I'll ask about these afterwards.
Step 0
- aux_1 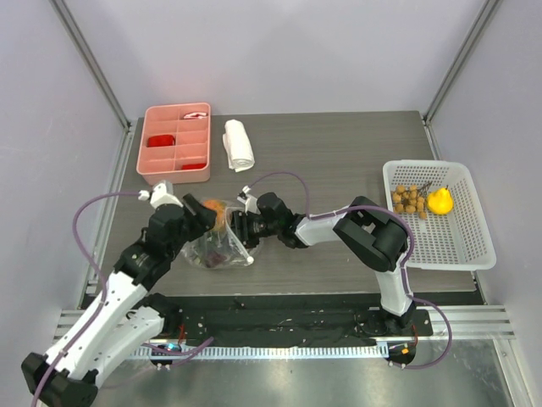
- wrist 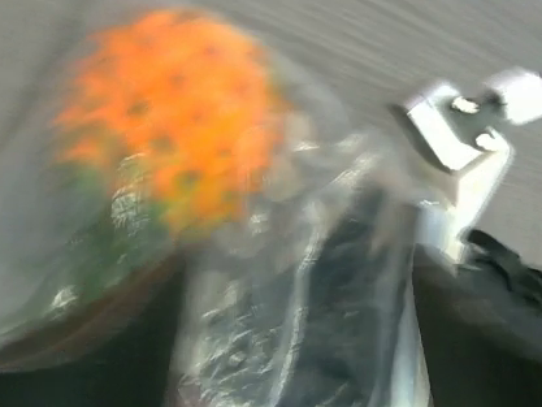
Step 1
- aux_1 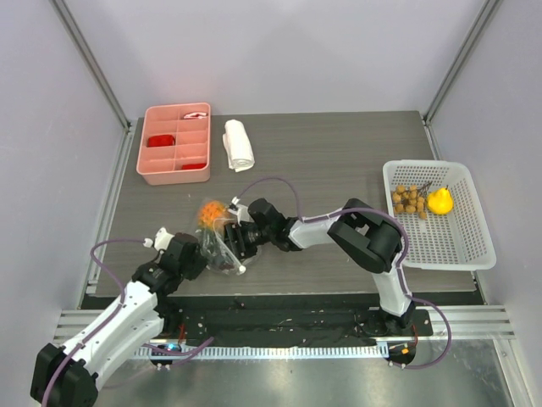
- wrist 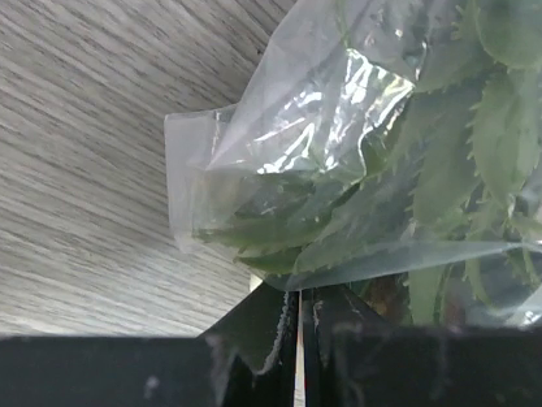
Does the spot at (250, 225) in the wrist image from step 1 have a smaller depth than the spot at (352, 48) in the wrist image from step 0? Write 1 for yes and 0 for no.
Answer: 1
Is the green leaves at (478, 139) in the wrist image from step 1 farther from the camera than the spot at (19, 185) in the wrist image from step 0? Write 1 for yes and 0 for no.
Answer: 0
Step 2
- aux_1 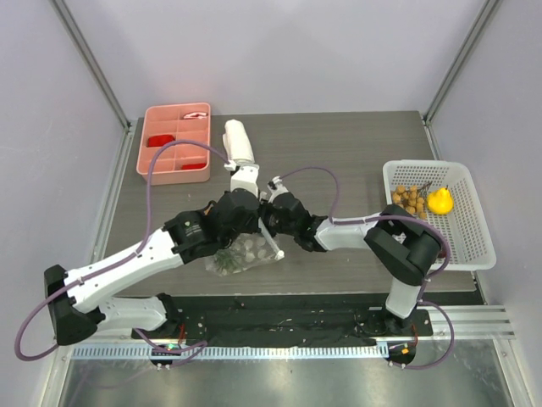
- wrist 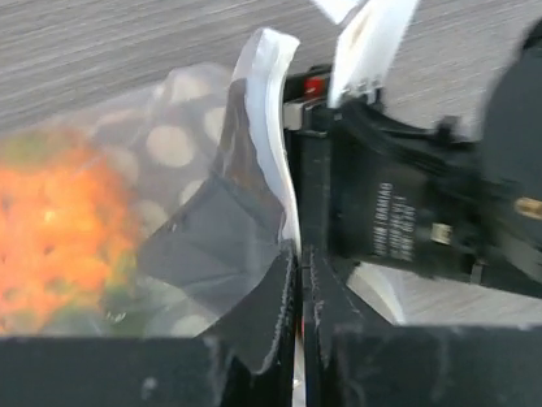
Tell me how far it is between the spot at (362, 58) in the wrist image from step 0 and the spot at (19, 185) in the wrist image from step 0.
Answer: 249 millimeters.
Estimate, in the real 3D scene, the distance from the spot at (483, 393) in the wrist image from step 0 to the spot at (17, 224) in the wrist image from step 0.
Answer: 248 millimeters.
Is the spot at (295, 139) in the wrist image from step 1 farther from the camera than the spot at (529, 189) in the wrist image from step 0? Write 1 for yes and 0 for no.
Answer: 0
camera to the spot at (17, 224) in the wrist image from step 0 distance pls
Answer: 269 millimeters.
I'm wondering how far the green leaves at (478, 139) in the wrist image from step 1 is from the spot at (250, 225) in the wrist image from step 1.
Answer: 56 millimeters.
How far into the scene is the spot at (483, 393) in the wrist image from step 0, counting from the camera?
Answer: 85 millimeters.
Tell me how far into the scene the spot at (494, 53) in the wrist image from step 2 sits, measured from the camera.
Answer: 381 millimeters.
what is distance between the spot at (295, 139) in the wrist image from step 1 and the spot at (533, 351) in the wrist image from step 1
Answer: 86 millimeters.
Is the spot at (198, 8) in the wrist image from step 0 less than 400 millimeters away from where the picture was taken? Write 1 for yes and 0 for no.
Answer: 1
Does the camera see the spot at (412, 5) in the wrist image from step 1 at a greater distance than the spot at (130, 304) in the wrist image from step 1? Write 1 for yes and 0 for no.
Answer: 0
